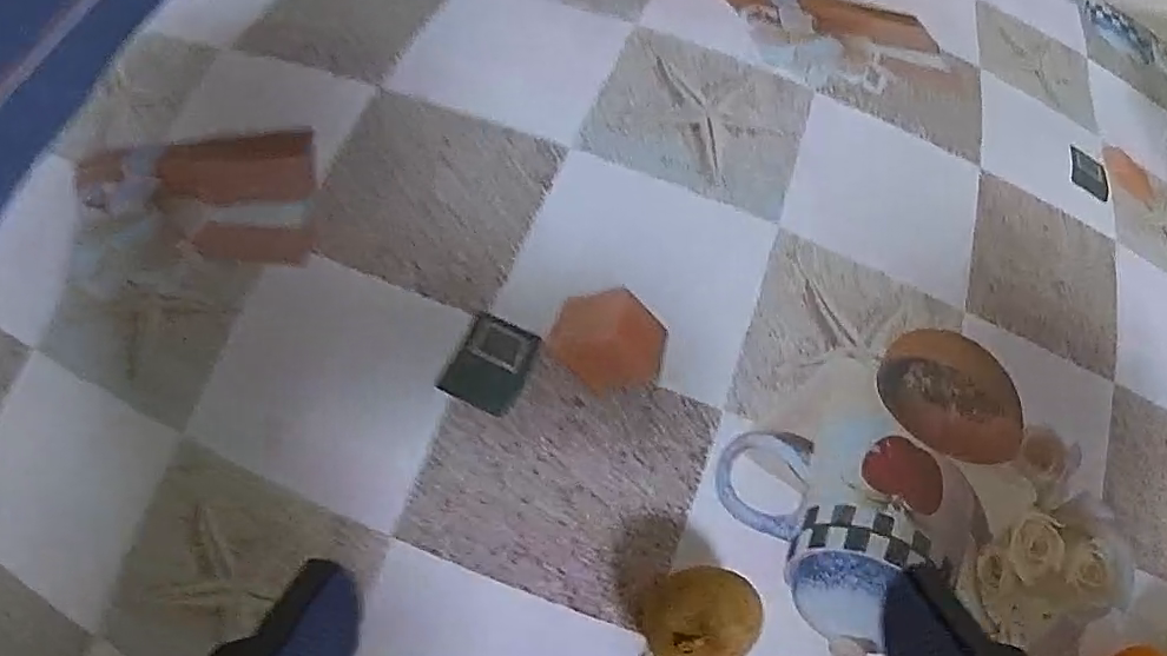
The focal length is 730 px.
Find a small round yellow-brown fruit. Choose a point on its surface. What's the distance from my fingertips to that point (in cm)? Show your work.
Where the fingertips would meet: pixel (615, 551), depth ~ 13.1 cm
Small round yellow-brown fruit: pixel (705, 611), depth ~ 15.2 cm
Forward = object depth - fingertip depth = 15.2 - 13.1 = 2.1 cm
Right of the fingertips ~ 2.0 cm
Down from the fingertips ~ 2.0 cm
Total distance = sqrt(forward**2 + right**2 + down**2) = sqrt(2.1**2 + 2.0**2 + 2.0**2) = 3.5 cm
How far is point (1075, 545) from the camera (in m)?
0.19
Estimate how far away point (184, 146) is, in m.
0.20
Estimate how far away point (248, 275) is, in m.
0.19
